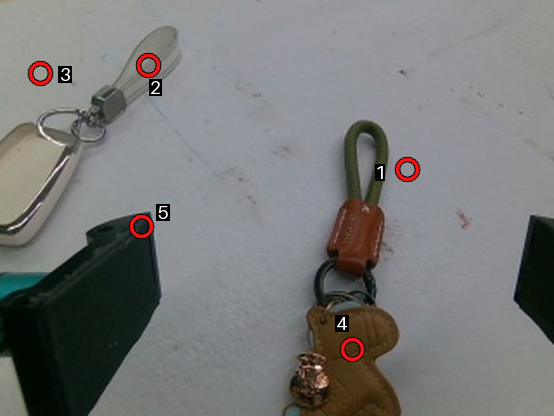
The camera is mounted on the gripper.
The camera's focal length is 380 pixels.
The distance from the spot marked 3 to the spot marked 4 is 262 millimetres.
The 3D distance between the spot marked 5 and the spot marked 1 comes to 169 millimetres.
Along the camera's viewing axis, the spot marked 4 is 140 millimetres out.
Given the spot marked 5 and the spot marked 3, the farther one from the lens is the spot marked 3.
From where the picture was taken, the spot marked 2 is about 248 millimetres away.
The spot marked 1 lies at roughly 216 millimetres from the camera.
